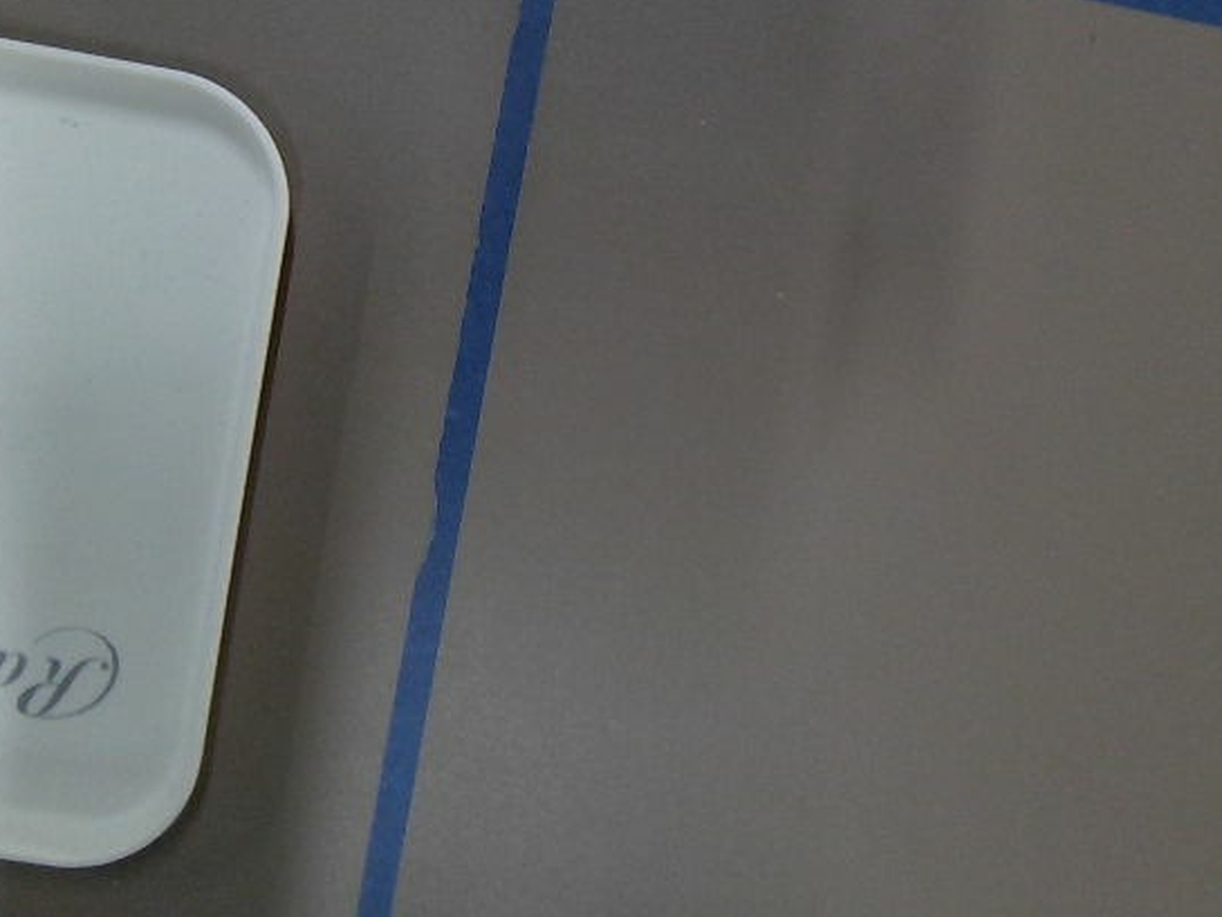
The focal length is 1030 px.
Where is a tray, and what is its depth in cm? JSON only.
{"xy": [84, 209], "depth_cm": 29.0}
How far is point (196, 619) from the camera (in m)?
0.298
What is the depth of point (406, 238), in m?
0.298
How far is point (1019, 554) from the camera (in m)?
0.314
